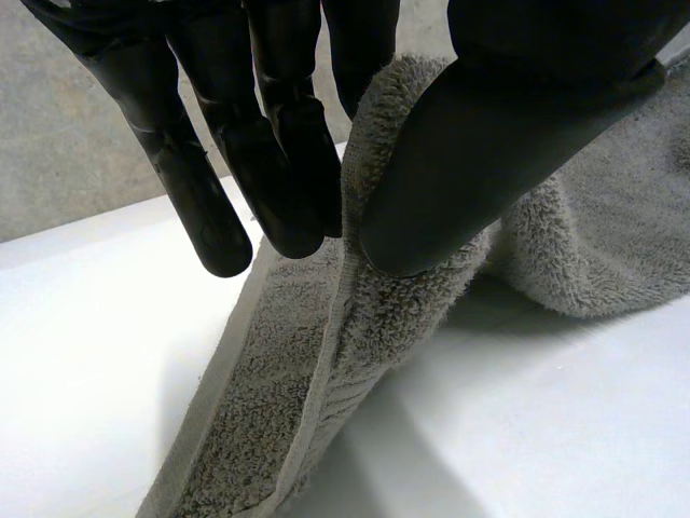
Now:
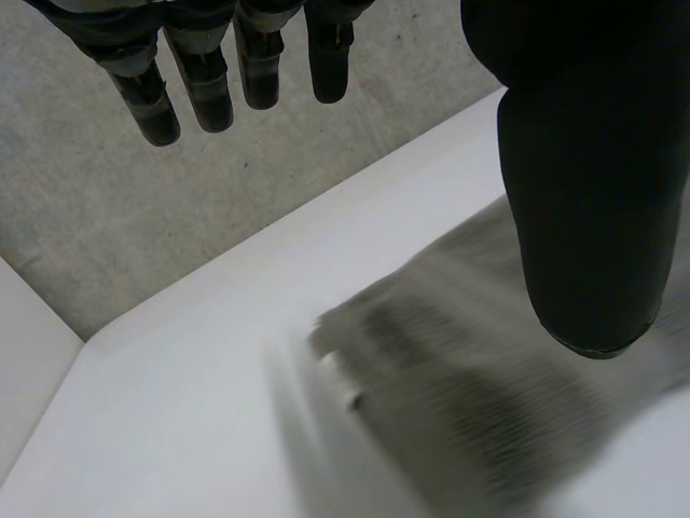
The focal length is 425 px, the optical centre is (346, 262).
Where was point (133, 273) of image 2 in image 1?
[1, 206]
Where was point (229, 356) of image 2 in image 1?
[71, 310]
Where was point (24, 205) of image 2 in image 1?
out of view
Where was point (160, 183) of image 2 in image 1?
[57, 114]
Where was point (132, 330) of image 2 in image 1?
out of view
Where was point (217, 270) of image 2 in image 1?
[102, 223]
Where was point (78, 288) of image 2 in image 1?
out of view
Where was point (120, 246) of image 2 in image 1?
out of view
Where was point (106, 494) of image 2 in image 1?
out of view
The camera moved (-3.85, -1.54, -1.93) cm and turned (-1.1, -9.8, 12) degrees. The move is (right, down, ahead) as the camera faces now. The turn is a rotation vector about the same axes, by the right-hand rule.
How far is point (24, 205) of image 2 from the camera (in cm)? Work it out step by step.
Match in image 1: out of view, so can't triangulate
Estimated depth ≈ 58.4 cm
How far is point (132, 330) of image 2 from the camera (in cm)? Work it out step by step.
Match in image 1: out of view, so can't triangulate
Estimated depth ≈ 56.8 cm
